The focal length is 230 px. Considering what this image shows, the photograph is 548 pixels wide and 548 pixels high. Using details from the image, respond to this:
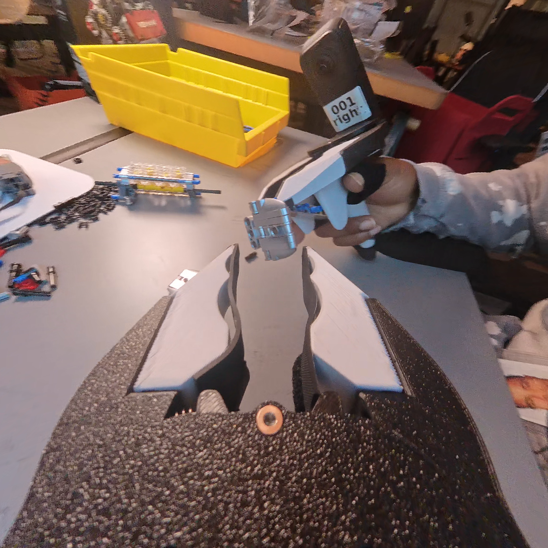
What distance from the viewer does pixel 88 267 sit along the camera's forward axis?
0.735 feet

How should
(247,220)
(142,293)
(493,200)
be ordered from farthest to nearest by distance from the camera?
1. (493,200)
2. (142,293)
3. (247,220)

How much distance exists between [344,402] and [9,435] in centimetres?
20.3

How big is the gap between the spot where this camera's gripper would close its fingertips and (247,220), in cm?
2.7

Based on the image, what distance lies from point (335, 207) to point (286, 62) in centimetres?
51.0

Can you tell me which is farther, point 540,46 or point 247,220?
point 540,46

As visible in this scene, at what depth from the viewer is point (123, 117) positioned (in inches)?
15.92

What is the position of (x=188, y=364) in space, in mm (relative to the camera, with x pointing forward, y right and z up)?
(68, -25, -27)

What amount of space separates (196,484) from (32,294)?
24.2 centimetres

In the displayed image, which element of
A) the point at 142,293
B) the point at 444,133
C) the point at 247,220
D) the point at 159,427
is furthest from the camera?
the point at 444,133

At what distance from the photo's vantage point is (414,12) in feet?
8.669

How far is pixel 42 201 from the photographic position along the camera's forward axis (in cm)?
26.4

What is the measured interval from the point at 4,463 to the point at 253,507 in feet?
0.615

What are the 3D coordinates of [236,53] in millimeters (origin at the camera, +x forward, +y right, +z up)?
(513, -84, 492)

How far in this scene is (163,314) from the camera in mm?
86

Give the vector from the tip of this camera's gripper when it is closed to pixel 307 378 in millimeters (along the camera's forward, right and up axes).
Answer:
(23, 26, -94)

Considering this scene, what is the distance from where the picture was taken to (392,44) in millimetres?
1157

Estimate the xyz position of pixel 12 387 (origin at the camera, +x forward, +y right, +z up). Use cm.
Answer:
(15.4, -17.5, -7.6)

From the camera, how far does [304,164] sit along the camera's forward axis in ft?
0.697

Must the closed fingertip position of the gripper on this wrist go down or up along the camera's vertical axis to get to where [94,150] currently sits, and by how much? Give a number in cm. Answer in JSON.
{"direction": "up", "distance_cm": 18.1}

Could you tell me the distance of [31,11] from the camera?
1199 mm

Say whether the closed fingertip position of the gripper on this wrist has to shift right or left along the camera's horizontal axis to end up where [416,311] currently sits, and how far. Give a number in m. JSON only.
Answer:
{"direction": "right", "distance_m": 0.159}

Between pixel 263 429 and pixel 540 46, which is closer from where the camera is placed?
pixel 263 429

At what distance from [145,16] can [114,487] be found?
710 millimetres

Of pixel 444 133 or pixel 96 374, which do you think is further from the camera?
pixel 444 133

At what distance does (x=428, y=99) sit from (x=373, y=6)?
220mm

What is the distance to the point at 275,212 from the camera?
138mm
